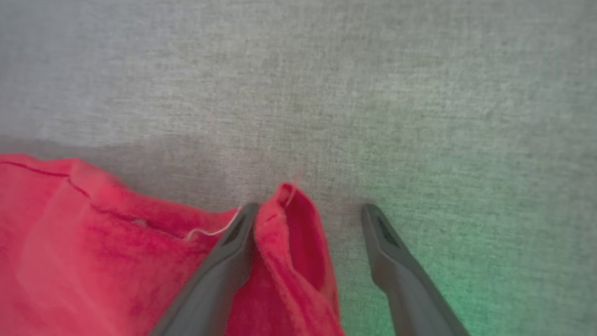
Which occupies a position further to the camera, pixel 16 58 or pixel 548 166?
pixel 16 58

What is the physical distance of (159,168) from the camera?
0.359ft

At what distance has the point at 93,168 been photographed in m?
0.108

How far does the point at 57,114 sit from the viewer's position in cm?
12.4

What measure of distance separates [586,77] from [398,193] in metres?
0.073

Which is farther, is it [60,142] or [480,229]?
[60,142]

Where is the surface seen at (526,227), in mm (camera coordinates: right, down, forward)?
(76, 20, 82)

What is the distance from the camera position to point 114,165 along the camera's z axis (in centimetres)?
11.5

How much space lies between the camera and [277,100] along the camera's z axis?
99 mm

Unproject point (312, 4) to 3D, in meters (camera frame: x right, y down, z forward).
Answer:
(0.005, -0.062, 0.097)

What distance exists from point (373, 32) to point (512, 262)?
0.093 m

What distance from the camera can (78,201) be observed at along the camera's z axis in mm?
105

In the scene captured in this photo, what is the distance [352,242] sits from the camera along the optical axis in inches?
3.68

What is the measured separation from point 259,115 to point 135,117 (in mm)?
57

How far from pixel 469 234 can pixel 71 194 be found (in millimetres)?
153

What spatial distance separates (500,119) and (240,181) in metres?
0.095

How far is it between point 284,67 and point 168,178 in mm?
65

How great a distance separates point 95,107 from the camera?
11.8cm

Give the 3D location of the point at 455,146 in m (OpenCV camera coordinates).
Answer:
(0.053, -0.007, 0.086)

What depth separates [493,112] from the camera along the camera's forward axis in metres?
0.084
